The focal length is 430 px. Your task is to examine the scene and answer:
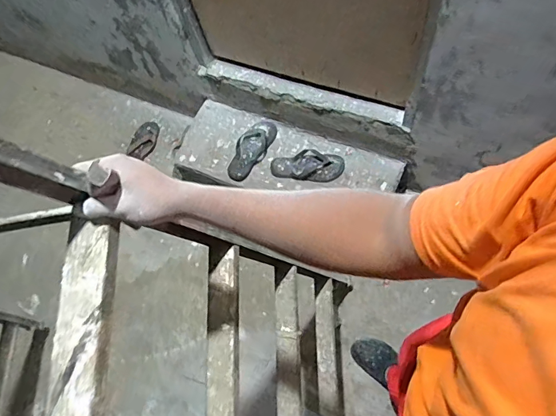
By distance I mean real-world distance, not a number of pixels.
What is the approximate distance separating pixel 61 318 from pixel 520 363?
1.401 feet

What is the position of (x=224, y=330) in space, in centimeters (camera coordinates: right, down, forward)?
(-8.9, 20.5, 71.8)

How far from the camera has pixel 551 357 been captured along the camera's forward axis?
25.5 centimetres

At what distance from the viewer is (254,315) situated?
149.5cm

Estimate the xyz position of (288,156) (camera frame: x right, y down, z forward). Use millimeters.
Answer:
(36, -186, 1564)

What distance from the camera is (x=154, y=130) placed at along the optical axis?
6.107 feet

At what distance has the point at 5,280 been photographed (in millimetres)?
1653

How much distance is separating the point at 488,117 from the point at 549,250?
2.882ft

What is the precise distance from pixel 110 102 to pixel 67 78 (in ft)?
0.928

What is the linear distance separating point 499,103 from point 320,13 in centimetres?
50.1

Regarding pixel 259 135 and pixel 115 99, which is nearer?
pixel 259 135

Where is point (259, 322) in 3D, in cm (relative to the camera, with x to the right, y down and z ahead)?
(-6.2, 39.6, 148.3)

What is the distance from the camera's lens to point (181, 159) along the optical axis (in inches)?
63.16

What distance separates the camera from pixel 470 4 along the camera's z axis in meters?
0.830

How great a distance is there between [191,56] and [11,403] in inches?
49.16

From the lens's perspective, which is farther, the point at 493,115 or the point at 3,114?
the point at 3,114

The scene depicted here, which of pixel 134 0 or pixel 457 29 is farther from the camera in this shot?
pixel 134 0

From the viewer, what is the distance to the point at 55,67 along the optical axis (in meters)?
2.065

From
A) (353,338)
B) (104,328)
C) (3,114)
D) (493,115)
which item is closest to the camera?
(104,328)

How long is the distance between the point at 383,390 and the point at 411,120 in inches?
34.01

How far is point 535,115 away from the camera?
0.989 m

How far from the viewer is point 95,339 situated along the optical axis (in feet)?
1.485

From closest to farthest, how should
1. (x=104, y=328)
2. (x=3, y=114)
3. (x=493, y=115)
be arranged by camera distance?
(x=104, y=328) < (x=493, y=115) < (x=3, y=114)
